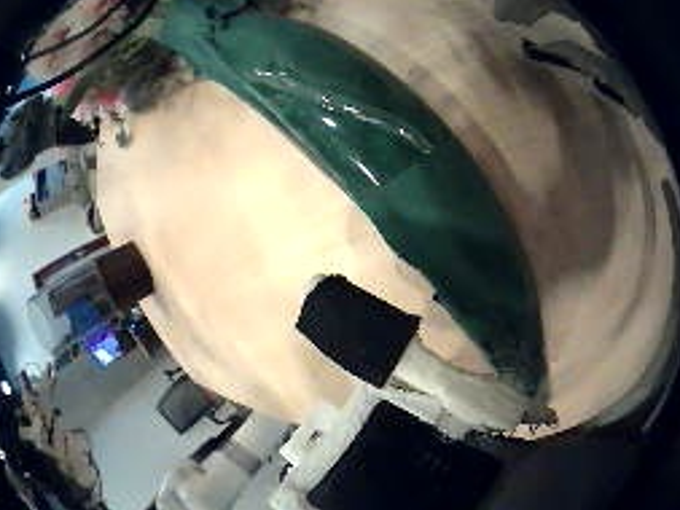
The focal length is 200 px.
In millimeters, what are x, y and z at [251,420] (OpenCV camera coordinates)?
(-191, 370, 338)

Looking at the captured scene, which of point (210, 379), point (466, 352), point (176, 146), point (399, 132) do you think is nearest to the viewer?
point (399, 132)

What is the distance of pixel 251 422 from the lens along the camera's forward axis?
13.01 inches

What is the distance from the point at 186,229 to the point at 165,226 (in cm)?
5.7

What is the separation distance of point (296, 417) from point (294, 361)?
151 mm

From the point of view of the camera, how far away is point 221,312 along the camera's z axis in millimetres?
198

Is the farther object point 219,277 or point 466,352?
point 219,277

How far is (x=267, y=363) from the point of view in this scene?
0.199 metres

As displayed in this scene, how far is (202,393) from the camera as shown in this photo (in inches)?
56.64

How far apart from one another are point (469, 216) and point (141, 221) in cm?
37.9

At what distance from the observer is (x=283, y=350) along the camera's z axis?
17.4 cm

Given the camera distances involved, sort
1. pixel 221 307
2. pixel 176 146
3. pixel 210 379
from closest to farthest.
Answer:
1. pixel 176 146
2. pixel 221 307
3. pixel 210 379

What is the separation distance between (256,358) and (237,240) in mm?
148

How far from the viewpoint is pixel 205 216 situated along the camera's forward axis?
0.489ft

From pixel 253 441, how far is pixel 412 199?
50.7 centimetres

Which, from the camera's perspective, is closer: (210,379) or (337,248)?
(337,248)

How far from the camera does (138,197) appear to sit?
0.200m

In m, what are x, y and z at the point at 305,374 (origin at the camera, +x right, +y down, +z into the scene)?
(-0.032, 0.117, 0.177)

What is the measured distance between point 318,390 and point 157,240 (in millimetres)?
284

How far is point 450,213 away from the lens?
4.9 cm

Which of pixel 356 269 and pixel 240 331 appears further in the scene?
pixel 240 331

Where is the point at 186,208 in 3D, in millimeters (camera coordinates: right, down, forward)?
(-142, -47, 157)

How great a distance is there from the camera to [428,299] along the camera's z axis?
103 millimetres
